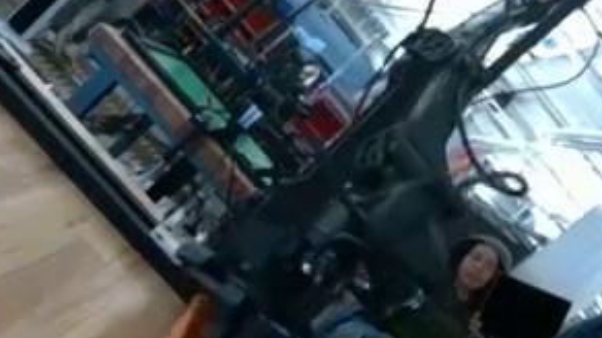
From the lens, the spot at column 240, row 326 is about 49 cm away.
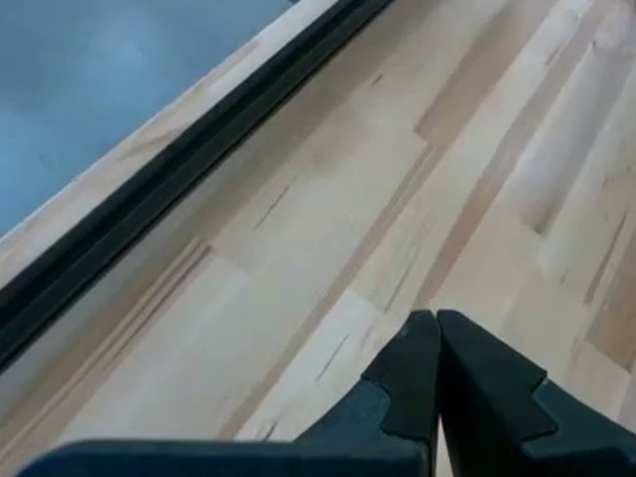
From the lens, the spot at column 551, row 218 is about 34 cm away.
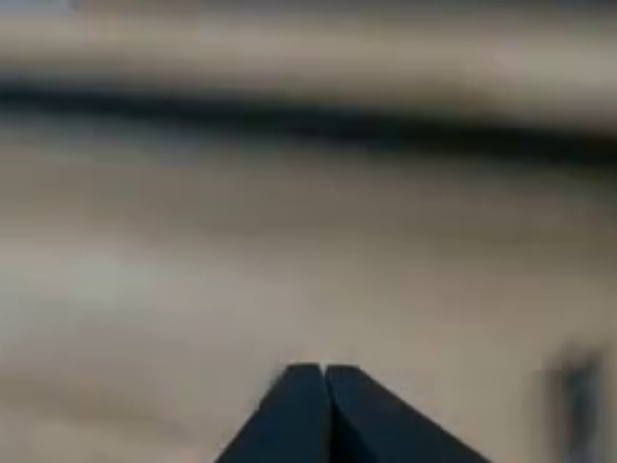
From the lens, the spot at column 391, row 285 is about 24 cm away.
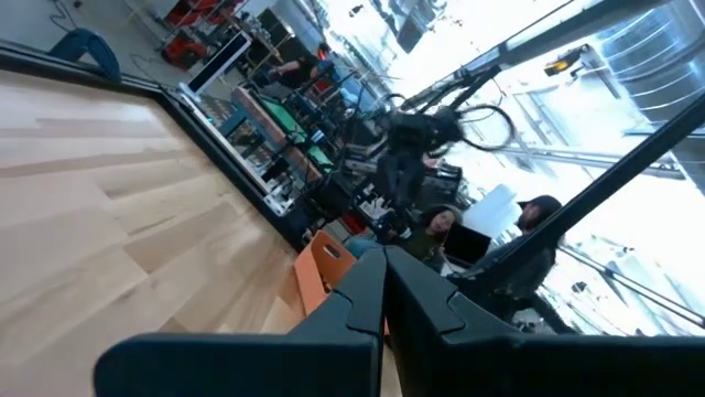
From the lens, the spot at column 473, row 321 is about 6 cm away.
